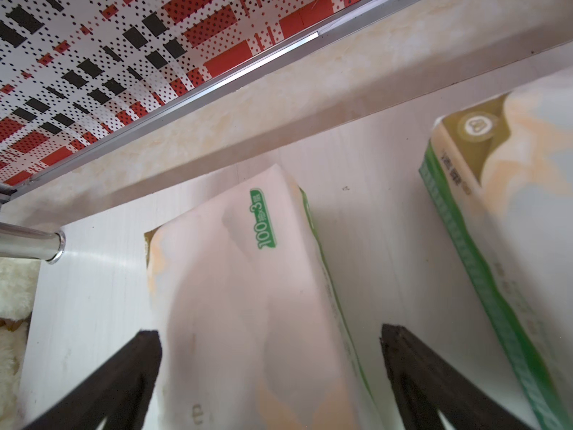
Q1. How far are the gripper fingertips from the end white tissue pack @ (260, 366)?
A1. 0.4 in

